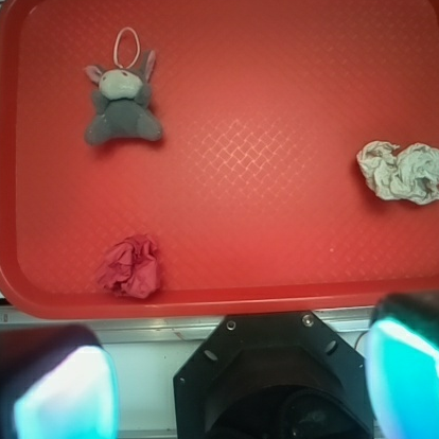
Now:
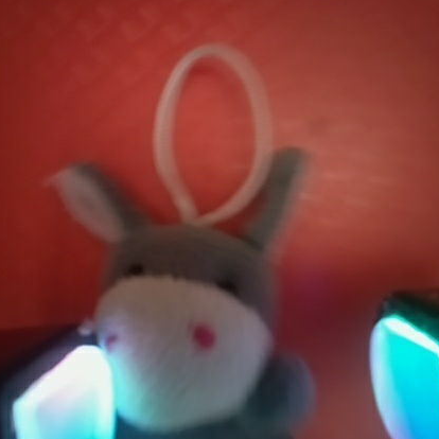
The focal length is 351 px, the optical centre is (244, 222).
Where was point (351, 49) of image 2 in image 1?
[172, 24]
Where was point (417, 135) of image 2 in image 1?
[196, 45]
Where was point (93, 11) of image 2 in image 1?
[93, 25]
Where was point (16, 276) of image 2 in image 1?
[74, 107]
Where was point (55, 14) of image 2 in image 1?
[81, 27]
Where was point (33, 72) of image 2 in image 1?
[76, 45]
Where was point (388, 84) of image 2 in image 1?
[185, 32]
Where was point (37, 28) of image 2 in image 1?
[76, 32]
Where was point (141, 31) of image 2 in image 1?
[109, 29]
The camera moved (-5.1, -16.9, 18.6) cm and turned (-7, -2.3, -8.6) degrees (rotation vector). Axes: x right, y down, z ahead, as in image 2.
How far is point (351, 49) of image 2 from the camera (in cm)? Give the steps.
Same point in image 1: (172, 24)
Lens distortion: too large to triangulate
Depth by eye ≈ 9.0 cm
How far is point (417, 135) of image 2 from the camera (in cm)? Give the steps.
Same point in image 1: (196, 45)
Lens distortion: small
Without the rotation = (196, 45) rotated by (7, 2.3, 8.6) degrees = (239, -16)
Parallax in x = 239 − 417 = -178 px
Pixels from centre = 239 − 244 = -5 px
Depth = (focal length × move right − pixels from centre × move ahead) ÷ parallax = (351 × (-5.1) − (-5) × 18.6) ÷ (-178) = (-1790.1 − (-93)) ÷ (-178) = -1697.1 ÷ (-178) = 9.5 cm
